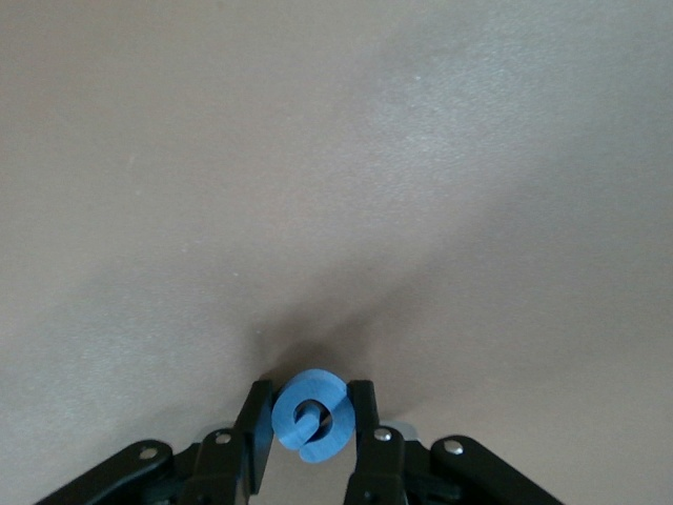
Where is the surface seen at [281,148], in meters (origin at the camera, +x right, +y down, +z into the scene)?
(-0.021, -0.039, 0.152)

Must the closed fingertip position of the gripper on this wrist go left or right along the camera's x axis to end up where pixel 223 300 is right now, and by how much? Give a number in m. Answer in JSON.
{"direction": "left", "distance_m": 0.033}

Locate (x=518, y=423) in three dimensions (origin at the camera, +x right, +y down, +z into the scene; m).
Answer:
(0.071, 0.067, 0.159)

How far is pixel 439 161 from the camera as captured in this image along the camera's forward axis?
0.153 m

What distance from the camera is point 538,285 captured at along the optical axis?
15.5cm

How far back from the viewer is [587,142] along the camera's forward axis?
15.2cm

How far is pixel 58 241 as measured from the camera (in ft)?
0.508

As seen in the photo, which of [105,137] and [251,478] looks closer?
[251,478]

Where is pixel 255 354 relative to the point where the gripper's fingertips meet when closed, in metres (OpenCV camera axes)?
(-0.022, -0.021, -0.007)

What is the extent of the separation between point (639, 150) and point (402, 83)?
0.093m

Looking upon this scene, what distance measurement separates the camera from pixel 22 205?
15.4 cm

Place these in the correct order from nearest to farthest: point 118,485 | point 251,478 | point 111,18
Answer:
point 118,485
point 251,478
point 111,18

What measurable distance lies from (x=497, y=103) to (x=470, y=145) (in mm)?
19

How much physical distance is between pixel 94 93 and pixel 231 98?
0.052m

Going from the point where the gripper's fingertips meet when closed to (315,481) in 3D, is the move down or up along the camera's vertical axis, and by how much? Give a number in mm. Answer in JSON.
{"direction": "down", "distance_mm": 30}

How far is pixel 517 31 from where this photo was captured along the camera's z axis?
0.150 meters

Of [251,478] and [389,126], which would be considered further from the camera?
[389,126]

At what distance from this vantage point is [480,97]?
0.151 meters

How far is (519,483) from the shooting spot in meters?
0.093

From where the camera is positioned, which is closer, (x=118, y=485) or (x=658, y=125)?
(x=118, y=485)

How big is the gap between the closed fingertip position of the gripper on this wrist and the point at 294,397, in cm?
2.1

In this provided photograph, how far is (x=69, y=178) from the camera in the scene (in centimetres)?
15.3

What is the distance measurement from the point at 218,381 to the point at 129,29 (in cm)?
13.7

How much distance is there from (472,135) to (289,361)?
111 mm

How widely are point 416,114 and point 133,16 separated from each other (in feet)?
0.366

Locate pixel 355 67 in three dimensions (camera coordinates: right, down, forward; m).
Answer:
(0.006, -0.069, 0.150)

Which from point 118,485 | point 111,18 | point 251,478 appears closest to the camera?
point 118,485
